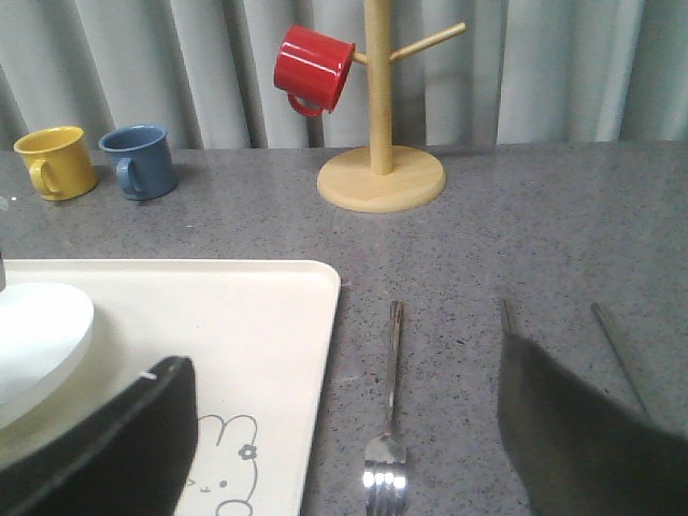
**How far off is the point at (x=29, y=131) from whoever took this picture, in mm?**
Approximately 768 mm.

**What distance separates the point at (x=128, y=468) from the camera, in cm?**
Maybe 8.4 cm.

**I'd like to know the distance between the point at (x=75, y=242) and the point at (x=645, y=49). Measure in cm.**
Looks like 65.9 cm.

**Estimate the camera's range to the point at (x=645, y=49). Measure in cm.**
I'd estimate 60.7 cm.

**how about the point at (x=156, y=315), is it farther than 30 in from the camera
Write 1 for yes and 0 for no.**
0

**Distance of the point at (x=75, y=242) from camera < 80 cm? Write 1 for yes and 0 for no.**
1

